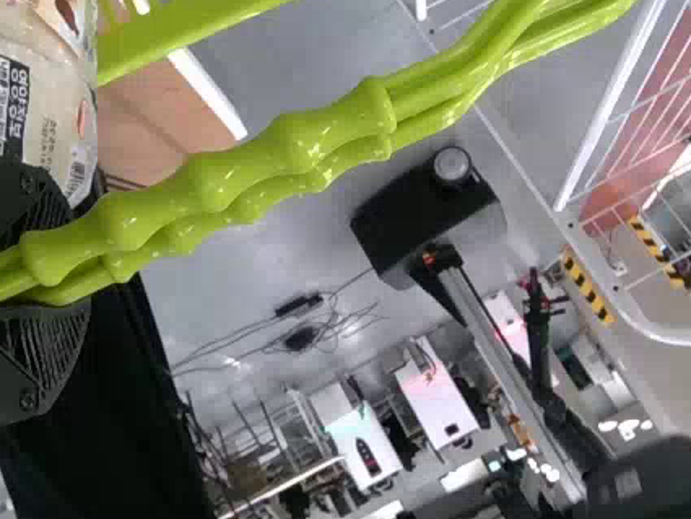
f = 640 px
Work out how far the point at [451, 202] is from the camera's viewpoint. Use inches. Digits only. 100.3
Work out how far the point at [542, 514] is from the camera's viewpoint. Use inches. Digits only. 10.4
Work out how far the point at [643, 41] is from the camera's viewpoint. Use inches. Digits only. 15.5
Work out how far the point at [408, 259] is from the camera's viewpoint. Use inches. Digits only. 102.9
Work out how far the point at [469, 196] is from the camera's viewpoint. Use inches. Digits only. 99.5
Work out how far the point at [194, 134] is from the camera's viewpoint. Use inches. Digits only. 62.2
